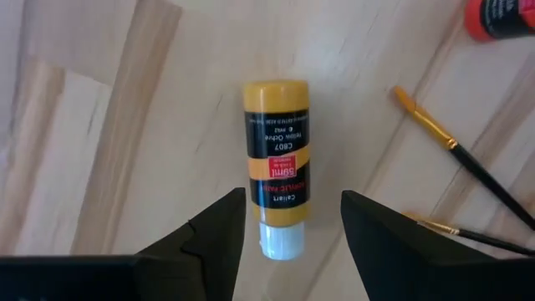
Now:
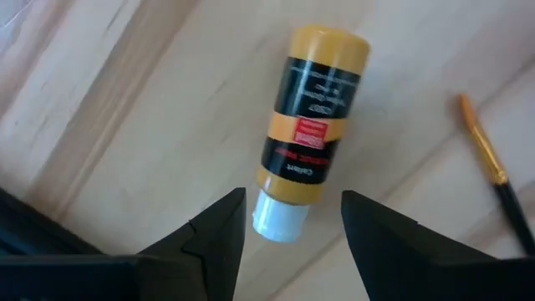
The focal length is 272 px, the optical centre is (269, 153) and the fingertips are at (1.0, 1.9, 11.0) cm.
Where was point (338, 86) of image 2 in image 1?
[291, 124]
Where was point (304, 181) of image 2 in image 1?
[291, 205]
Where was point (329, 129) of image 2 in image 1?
[297, 158]
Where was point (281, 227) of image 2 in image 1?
[286, 248]
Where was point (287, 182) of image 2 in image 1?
[277, 211]
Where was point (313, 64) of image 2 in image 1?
[266, 115]
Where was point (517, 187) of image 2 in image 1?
[468, 147]
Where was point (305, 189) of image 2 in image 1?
[294, 211]
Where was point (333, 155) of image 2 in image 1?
[308, 175]
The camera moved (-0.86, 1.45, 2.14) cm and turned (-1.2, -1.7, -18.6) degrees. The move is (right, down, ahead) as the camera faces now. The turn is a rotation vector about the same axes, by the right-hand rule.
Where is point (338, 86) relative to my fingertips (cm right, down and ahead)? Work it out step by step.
In image 1: (291, 124)
Lens distortion: small
With the camera's turn undone = (291, 124) rotated by (1.2, 1.7, 18.6) degrees = (308, 128)
Shift in y = 128 − 86 = 42 px
Pixels from centre = 128 − 153 = -25 px
Depth = (focal length × move down − pixels from centre × move ahead) ÷ shift = (272 × 1.45 − (-25) × 2.14) ÷ 42 = (394.4 − (-53.5)) ÷ 42 = 447.9 ÷ 42 = 10.7 cm
Right of the camera = (x − centre x) × depth ÷ focal length = (338 − 269) × 10.7 ÷ 272 = 2.7 cm
Down from the camera = (y − centre y) × depth ÷ focal length = (86 − 153) × 10.7 ÷ 272 = -2.6 cm
Offset = (right, down, depth) − fingertips = (2.7, -2.6, 10.7) − (1.0, 1.9, 11.0) = (1.7, -4.5, -0.3) cm
Would the fingertips close on that exact spot? no
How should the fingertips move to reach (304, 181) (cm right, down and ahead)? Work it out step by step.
In image 1: (291, 205)
Lens distortion: small
With the camera's turn undone = (291, 205) rotated by (1.2, 1.7, 18.6) degrees = (282, 205)
Shift in y = 205 − 181 = 24 px
Pixels from centre = 205 − 153 = 52 px
Depth = (focal length × move down − pixels from centre × move ahead) ÷ shift = (272 × 1.45 − 52 × 2.14) ÷ 24 = (394.4 − 111.28) ÷ 24 = 283.12 ÷ 24 = 11.8 cm
Right of the camera = (x − centre x) × depth ÷ focal length = (304 − 269) × 11.8 ÷ 272 = 1.5 cm
Down from the camera = (y − centre y) × depth ÷ focal length = (181 − 153) × 11.8 ÷ 272 = 1.2 cm
Offset = (right, down, depth) − fingertips = (1.5, 1.2, 11.8) − (1.0, 1.9, 11.0) = (0.5, -0.7, 0.8) cm
Would the fingertips close on that exact spot? maybe
